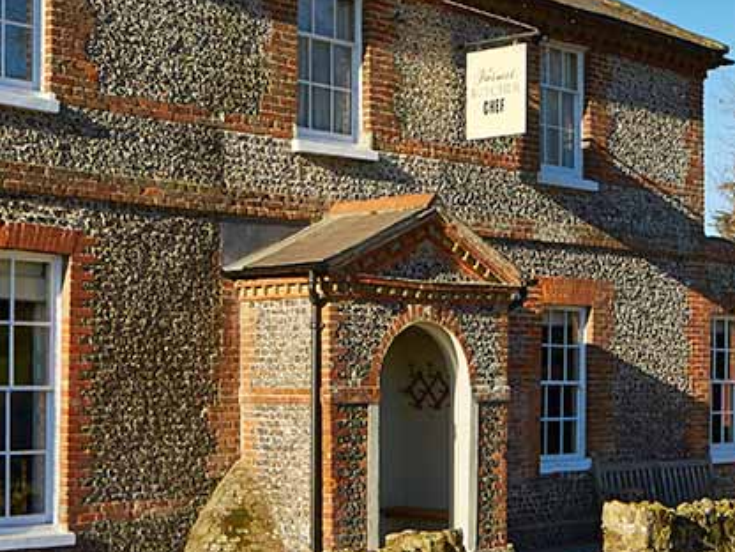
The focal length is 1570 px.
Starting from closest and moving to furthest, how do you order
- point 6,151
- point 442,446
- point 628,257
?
point 6,151
point 442,446
point 628,257

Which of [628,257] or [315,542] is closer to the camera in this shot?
[315,542]

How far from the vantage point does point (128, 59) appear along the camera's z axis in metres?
14.8

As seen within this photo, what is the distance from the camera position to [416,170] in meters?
17.6

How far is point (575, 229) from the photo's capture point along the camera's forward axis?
1968cm

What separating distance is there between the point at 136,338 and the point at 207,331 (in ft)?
2.68

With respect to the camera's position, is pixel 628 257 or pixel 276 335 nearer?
pixel 276 335

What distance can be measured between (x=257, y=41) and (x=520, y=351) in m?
5.27

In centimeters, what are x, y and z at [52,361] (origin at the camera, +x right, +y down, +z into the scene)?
(-278, 76, 1429)

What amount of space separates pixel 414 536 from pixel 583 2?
9.51 metres

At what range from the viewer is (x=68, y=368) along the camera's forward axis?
1420cm

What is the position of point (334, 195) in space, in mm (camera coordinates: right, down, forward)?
(-342, -849, 16643)

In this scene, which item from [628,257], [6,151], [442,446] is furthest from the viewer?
[628,257]

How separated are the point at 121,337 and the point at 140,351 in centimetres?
27

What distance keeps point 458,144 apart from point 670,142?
4.34 m

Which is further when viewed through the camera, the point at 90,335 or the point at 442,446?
the point at 442,446

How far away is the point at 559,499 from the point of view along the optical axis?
19338mm

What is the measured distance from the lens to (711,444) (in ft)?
71.8

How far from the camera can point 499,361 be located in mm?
16315

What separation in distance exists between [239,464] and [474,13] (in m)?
6.11

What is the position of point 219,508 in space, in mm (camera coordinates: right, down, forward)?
(-1391, 2205, 15210)

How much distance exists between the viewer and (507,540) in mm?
17628

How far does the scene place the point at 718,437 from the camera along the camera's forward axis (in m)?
22.2
